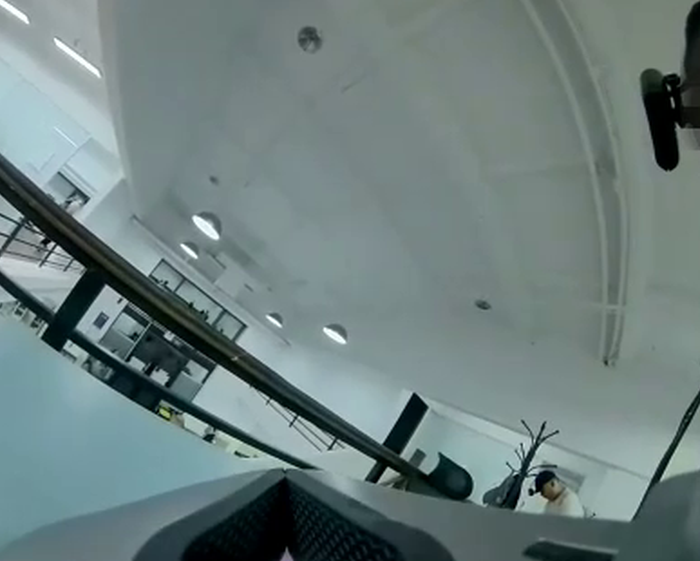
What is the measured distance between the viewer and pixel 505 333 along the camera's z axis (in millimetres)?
3794

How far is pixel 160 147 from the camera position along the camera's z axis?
3154 mm

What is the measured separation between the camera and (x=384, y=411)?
15.581ft

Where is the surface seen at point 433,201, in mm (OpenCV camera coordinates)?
(910, -859, 3011)

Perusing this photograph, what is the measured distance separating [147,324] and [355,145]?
19.782ft

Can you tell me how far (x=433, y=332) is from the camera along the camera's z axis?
14.919 ft

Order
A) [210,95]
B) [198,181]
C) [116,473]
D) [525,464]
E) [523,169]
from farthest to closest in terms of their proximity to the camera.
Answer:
1. [198,181]
2. [210,95]
3. [523,169]
4. [525,464]
5. [116,473]

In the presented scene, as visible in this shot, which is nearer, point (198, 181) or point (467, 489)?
point (467, 489)

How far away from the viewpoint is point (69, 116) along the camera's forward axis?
261.7cm

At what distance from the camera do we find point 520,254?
114.24 inches

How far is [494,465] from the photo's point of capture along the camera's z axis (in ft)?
13.080

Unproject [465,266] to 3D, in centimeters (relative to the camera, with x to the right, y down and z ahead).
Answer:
(142.9, -18.7, 339.5)

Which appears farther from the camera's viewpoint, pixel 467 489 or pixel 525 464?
pixel 525 464

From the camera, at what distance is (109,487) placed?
201 mm

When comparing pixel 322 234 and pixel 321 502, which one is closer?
pixel 321 502

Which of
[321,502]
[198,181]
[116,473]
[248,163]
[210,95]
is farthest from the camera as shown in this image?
[198,181]

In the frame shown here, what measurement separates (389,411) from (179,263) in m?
5.329

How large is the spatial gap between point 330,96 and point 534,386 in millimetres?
4795

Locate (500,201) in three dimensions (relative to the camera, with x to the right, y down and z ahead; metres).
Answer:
(1.490, -0.796, 2.649)

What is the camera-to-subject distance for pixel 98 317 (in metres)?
4.466

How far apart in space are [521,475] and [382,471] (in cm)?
104.7

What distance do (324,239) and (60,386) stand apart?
400.0 cm

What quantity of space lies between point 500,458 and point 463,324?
101.11 inches
